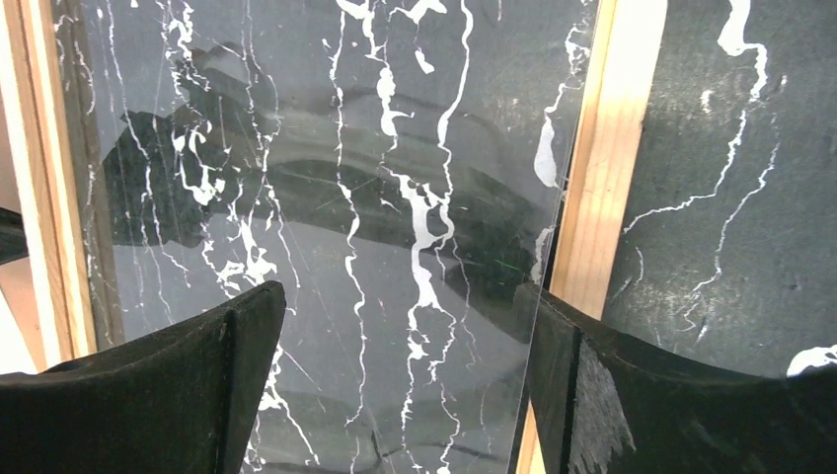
Q: Approach-axis distance from fingertips to the pane located at <321, 142>, please. (in inches) Digits only.
A: 3.3
Q: Where is the pane located at <321, 142> left-right relative to the gripper fingers, and how far in inches? Digits only. Positive means left.
A: 1.5
